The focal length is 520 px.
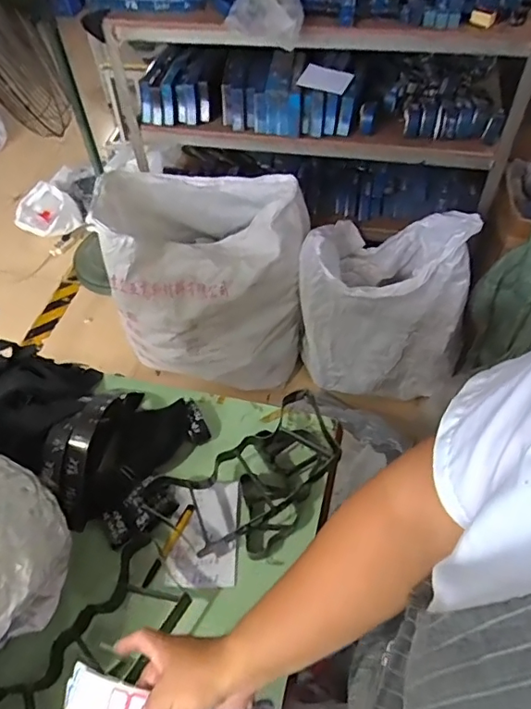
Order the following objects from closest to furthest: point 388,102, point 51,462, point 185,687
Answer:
point 185,687 < point 51,462 < point 388,102

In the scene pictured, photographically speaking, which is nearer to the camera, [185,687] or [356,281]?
[185,687]

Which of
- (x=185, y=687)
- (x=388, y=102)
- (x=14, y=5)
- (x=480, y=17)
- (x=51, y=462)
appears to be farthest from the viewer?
(x=388, y=102)

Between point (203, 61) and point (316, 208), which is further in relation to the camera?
point (316, 208)

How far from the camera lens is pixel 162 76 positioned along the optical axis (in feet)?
4.503

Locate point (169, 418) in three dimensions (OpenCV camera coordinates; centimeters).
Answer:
(-16.6, 11.2, 90.3)

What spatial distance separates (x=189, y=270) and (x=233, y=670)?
4.133 feet

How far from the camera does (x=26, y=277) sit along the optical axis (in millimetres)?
2114

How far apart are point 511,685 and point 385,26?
1334 mm

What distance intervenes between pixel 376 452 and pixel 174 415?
617mm

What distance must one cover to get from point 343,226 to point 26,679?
4.507 ft

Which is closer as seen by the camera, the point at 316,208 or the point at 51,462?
the point at 51,462

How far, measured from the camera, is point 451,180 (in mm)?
1614

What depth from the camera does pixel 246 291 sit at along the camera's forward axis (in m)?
1.537

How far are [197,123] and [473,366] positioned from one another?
110.8 cm

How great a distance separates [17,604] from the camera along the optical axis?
0.574 metres

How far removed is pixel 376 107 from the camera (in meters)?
1.339

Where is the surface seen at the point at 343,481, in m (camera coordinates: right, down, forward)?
(0.183, 0.297, 1.213)

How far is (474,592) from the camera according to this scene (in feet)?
0.816

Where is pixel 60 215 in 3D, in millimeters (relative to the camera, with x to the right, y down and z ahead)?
(-852, -579, 2162)

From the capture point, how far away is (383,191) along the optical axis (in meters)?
1.686

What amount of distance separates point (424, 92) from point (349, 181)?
0.337m

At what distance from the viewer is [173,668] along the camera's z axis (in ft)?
1.468
